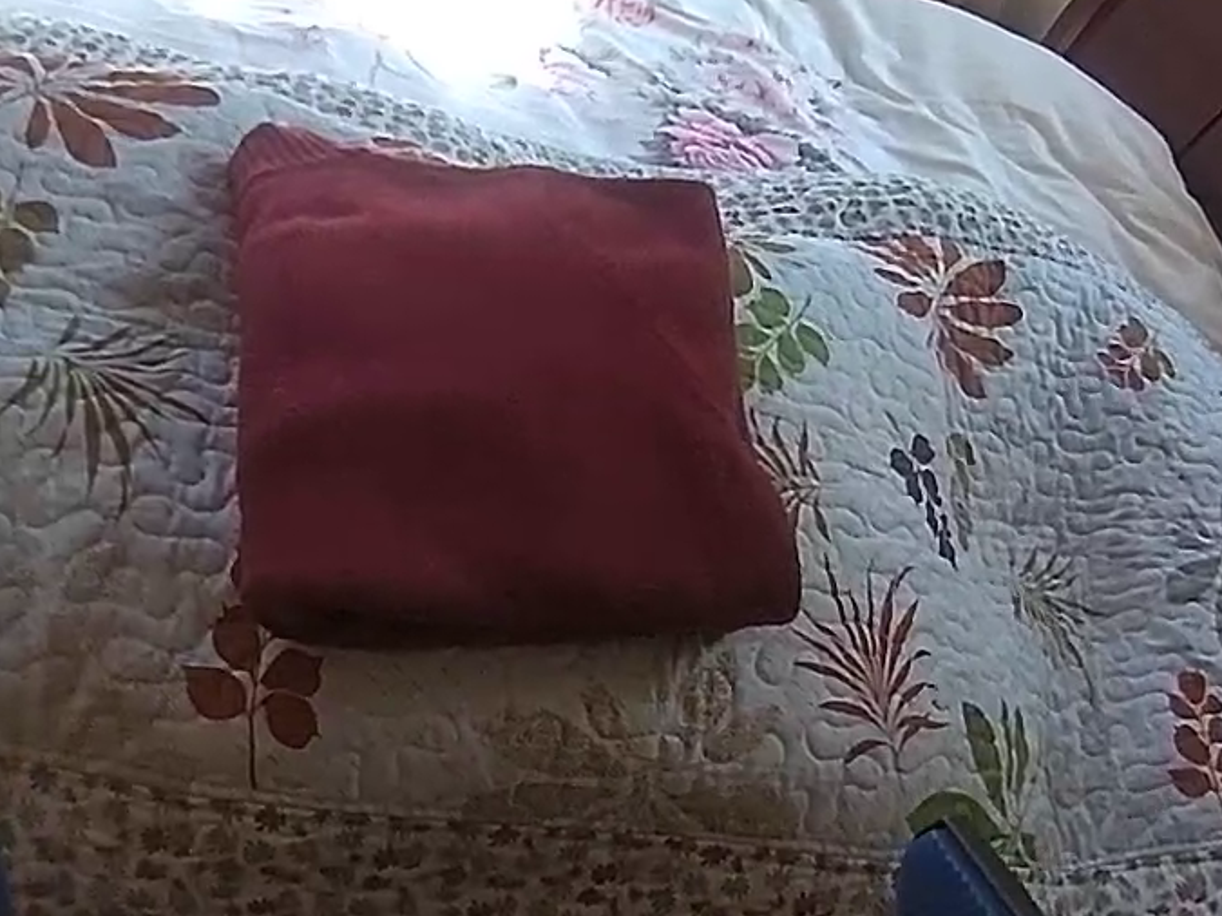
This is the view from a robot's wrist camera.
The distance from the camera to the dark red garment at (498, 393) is 18.1 in.
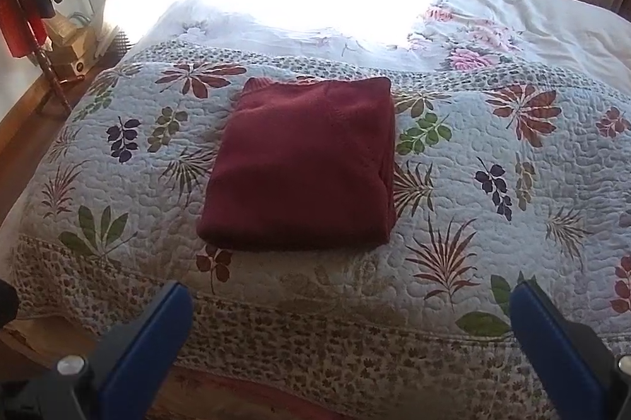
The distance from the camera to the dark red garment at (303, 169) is 17.9 in.
